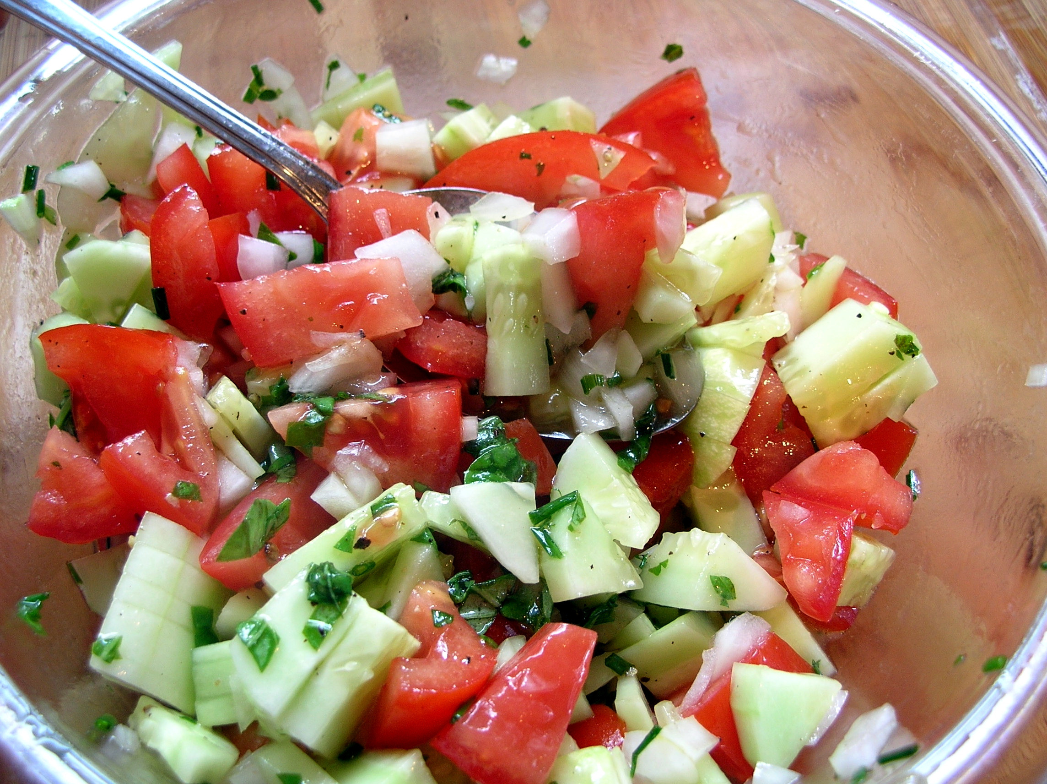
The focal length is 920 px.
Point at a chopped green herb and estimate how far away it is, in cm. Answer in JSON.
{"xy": [256, 529], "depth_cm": 13.9}
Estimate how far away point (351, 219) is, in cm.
16.4
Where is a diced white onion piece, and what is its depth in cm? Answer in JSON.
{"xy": [725, 654], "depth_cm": 14.6}
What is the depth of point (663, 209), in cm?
15.2
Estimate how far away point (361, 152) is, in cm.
19.4
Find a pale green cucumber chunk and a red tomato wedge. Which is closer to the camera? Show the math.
Pale green cucumber chunk: at (159, 612), depth ~ 13.5 cm
Red tomato wedge: at (542, 165), depth ~ 18.3 cm
Compare the depths: 13.5 < 18.3
Closer: pale green cucumber chunk
